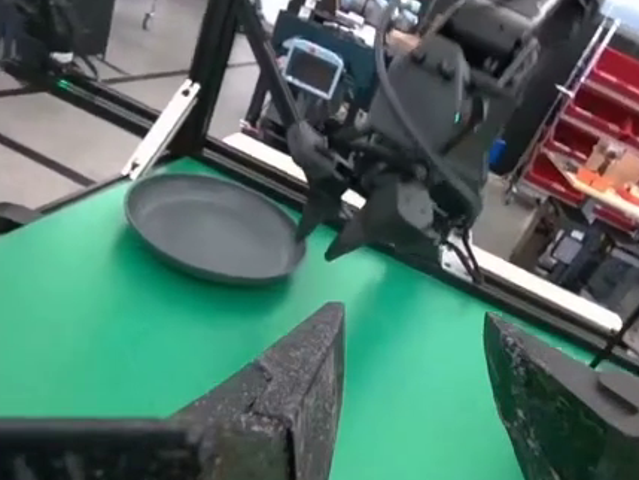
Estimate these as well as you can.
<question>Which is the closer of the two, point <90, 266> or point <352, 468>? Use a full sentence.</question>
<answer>Out of point <90, 266> and point <352, 468>, closest to the camera is point <352, 468>.</answer>
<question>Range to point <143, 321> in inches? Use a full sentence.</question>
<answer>The range from the camera to point <143, 321> is 15.6 inches.</answer>
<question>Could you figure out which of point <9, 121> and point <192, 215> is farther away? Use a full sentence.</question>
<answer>Between point <9, 121> and point <192, 215>, the more distant from the lens is point <9, 121>.</answer>
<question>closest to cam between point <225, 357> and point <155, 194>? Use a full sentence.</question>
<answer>From the camera's viewpoint, the closer of point <225, 357> and point <155, 194> is point <225, 357>.</answer>
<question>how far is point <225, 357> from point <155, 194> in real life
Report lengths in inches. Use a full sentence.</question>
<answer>Measured point to point, point <155, 194> and point <225, 357> are 8.6 inches apart.</answer>
